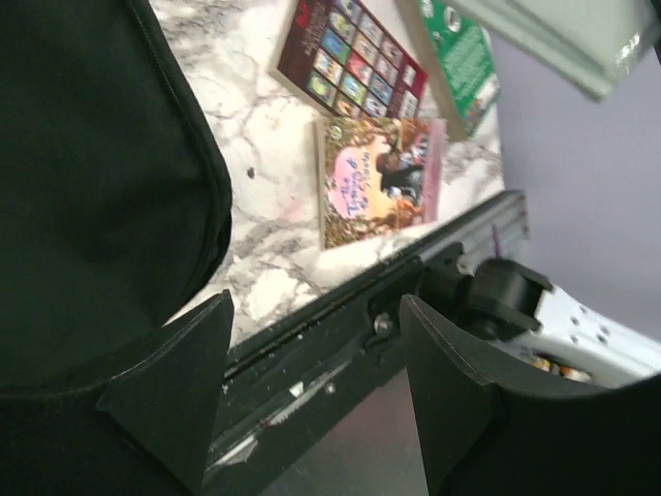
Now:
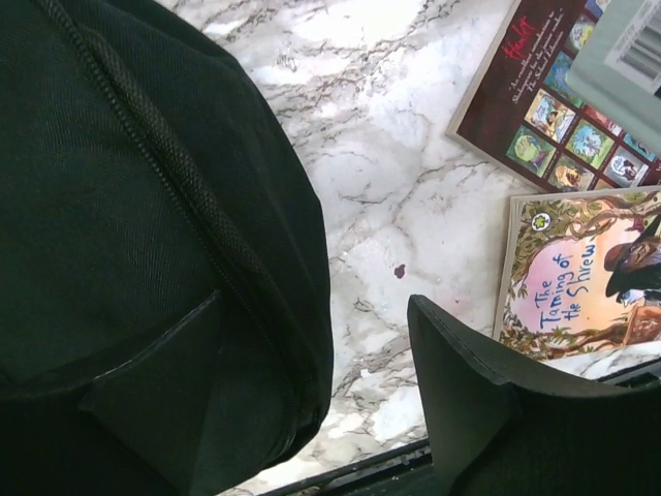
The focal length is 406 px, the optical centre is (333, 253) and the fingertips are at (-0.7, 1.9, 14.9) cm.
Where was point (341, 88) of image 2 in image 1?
[193, 28]
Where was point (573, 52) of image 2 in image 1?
[334, 29]
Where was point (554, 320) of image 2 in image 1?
[355, 209]
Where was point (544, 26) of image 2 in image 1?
[315, 10]
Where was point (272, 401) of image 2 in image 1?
[197, 213]
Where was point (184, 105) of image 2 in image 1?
out of view
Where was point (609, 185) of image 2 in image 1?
[368, 116]
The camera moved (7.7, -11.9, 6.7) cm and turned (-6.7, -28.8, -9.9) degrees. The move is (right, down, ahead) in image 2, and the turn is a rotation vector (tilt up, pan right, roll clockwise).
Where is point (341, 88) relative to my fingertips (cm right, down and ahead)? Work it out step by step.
Same point in image 1: (193, 28)
Lens distortion: small
Corrected for the turn = (193, 28) rotated by (6.7, 28.8, 9.9) degrees = (447, -38)
Shift in y = -38 - 88 = -126 px
Pixels from centre = -38 - 253 = -291 px
Depth = (focal length × move down - pixels from centre × move ahead) / shift = (406 × (-11.9) - (-291) × 6.7) / (-126) = (-4831.4 - (-1949.7)) / (-126) = -2881.7 / (-126) = 22.9 cm
Right of the camera = (x - centre x) × depth / focal length = (341 - 333) × 22.9 / 406 = 0.5 cm
Down from the camera = (y - centre y) × depth / focal length = (88 - 253) × 22.9 / 406 = -9.3 cm
From the fingertips = (right, down, depth) - fingertips = (0.5, -9.3, 22.9) - (-0.7, 1.9, 14.9) = (1.2, -11.2, 8.0) cm
Between the fingers? no
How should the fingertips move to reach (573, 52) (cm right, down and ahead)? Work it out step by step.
Same point in image 1: (334, 29)
Lens distortion: small
Corrected for the turn = (334, 29) rotated by (6.7, 28.8, 9.9) degrees = (626, -62)
Shift in y = -62 - 52 = -114 px
Pixels from centre = -62 - 253 = -315 px
Depth = (focal length × move down - pixels from centre × move ahead) / shift = (406 × (-11.9) - (-315) × 6.7) / (-114) = (-4831.4 - (-2110.5)) / (-114) = -2720.9 / (-114) = 23.9 cm
Right of the camera ≈ 14.3 cm
Down from the camera ≈ -12.0 cm
From the fingertips = (right, down, depth) - fingertips = (14.3, -12.0, 23.9) - (-0.7, 1.9, 14.9) = (15.0, -13.9, 9.0) cm
Between the fingers? no
